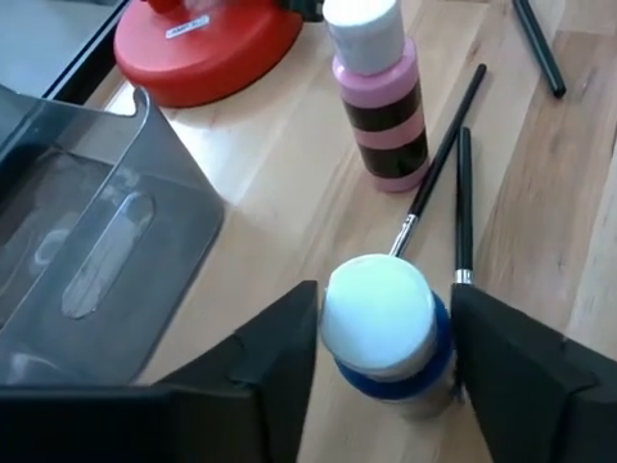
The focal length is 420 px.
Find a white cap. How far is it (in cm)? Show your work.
Location: (365, 30)
Edge pixels: (332, 37), (404, 37)
Apparent size = 404 - 332 = 72 px
Actual size ≈ 2.7 cm
Depth = focal length * actual size / apparent size = 420 * 2.7 / 72 = 15.8 cm
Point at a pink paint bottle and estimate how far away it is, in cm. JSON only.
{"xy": [374, 59], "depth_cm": 15.4}
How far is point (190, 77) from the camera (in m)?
0.273
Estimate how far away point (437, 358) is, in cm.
10.3
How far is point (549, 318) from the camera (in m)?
0.176
